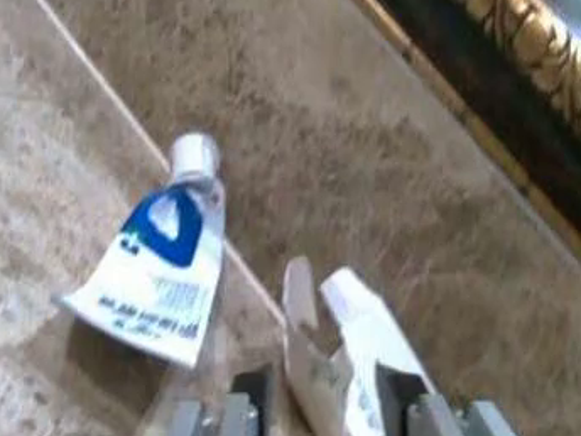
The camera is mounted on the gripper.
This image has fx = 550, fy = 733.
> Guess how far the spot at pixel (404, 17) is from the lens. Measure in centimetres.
27.2 cm
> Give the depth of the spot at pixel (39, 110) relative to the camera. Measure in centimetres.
27.5 cm
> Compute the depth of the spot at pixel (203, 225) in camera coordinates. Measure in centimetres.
28.3 cm
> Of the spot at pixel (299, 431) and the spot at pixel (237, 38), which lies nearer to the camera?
The spot at pixel (299, 431)
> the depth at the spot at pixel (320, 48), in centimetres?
28.9 cm
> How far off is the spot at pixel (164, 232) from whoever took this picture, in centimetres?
26.6 cm
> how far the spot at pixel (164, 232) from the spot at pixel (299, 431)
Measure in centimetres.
9.6 cm
